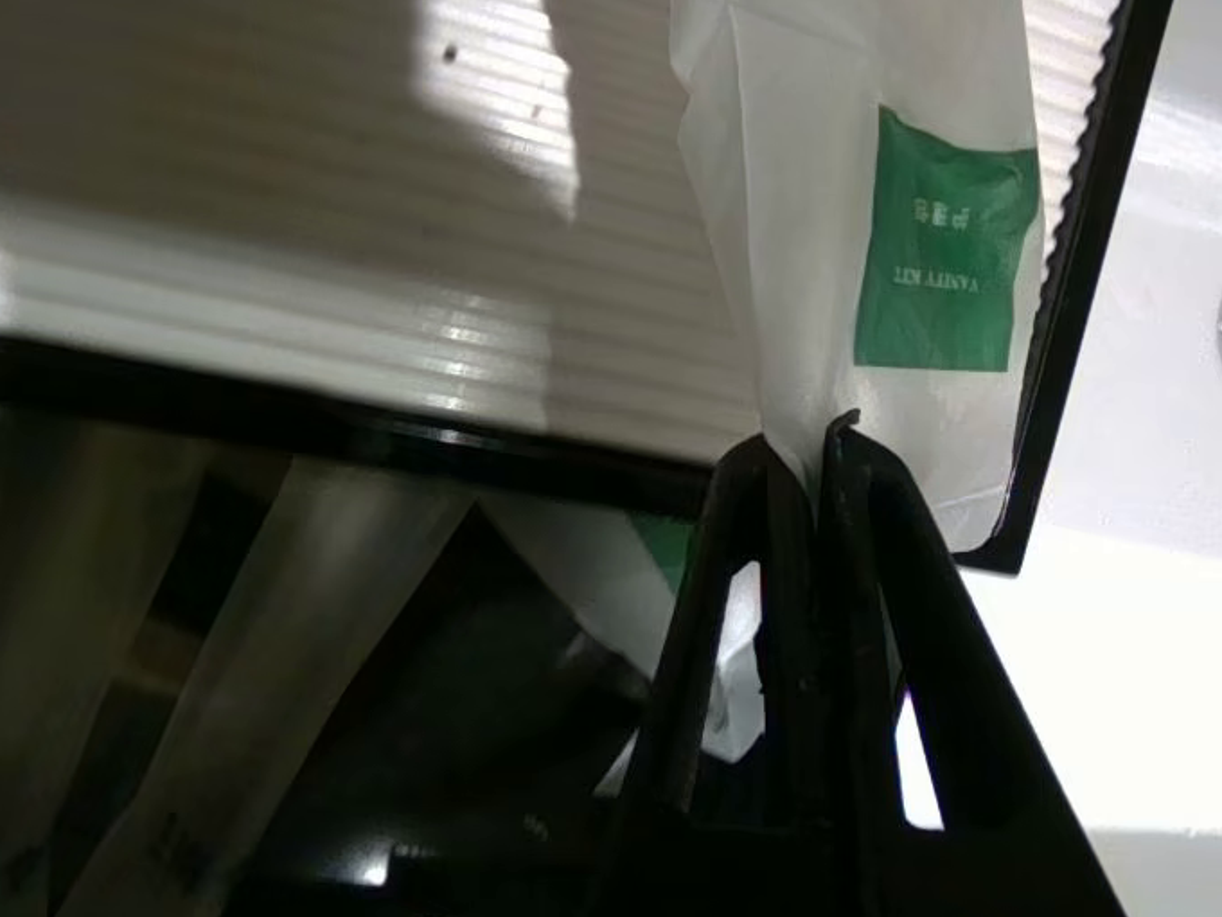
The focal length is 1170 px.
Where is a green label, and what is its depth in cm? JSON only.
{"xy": [953, 211], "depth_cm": 13.9}
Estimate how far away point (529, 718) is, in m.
0.253
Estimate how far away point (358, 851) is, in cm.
24.7
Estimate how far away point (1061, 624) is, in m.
0.457
